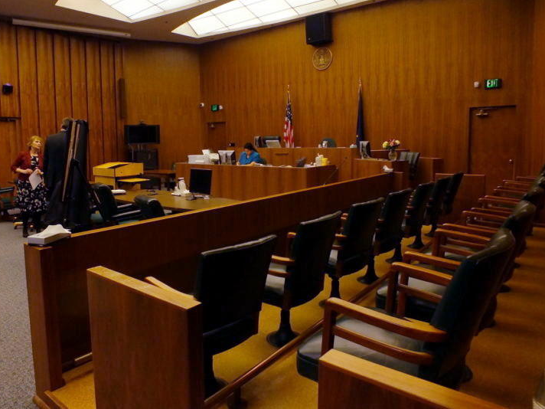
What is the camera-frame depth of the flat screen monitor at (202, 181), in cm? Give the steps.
Edges: (200, 168), (200, 194)
True size across the view ≈ 30.7 cm
Apparent size = 194 − 168 = 26 px
Focal length ≈ 410 px
Depth = focal length × true size ÷ apparent size = 410 × 30.7 ÷ 26 = 484.1 cm
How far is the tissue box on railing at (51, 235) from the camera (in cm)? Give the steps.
Edges: (27, 244), (67, 228)
True size across the view ≈ 20.5 cm
Apparent size = √((67 − 27)² + (244 − 228)²) = 43 px
Depth = focal length × true size ÷ apparent size = 410 × 20.5 ÷ 43 = 195.5 cm
